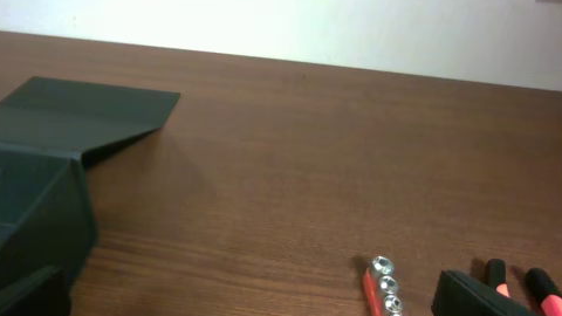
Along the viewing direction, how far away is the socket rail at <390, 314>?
Depth: 10.1 in.
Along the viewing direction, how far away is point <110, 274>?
Depth: 10.5 in.
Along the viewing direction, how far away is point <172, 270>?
Depth: 10.9 in.
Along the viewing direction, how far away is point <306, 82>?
Depth: 21.8 in.
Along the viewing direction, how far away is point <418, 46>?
Depth: 23.0 in.
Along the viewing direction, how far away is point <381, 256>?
Depth: 11.2 in.
